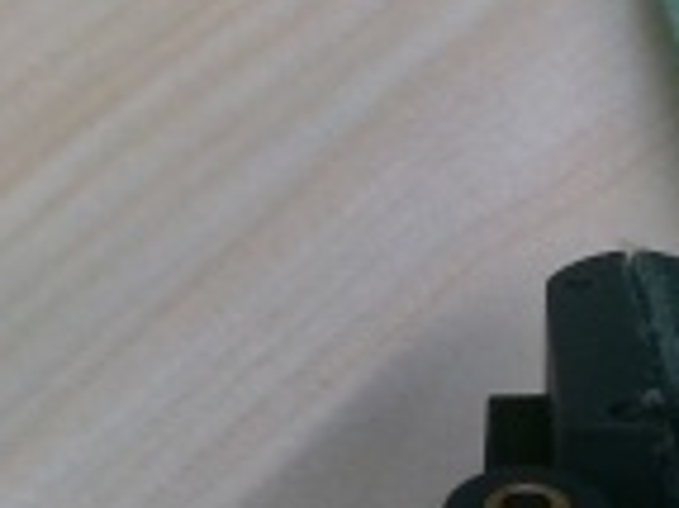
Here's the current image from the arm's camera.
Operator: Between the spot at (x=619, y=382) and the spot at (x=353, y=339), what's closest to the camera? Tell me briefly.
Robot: The nearer one is the spot at (x=619, y=382).
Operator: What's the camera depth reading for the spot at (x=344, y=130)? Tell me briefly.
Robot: 14 centimetres from the camera.
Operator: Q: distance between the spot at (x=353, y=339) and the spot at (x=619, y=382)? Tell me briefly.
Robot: My estimate is 6 centimetres.
